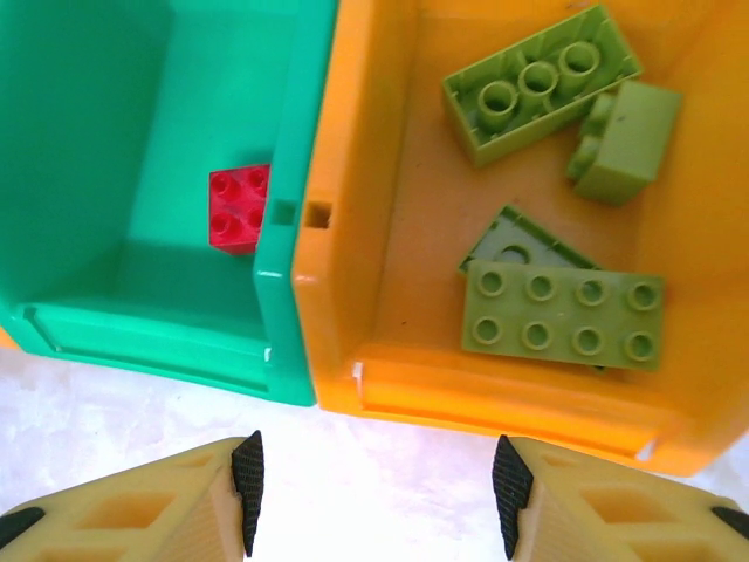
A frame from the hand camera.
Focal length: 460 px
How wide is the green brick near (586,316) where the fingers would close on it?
Approximately 3.1 cm.
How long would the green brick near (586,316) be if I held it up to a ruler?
6.2 cm.
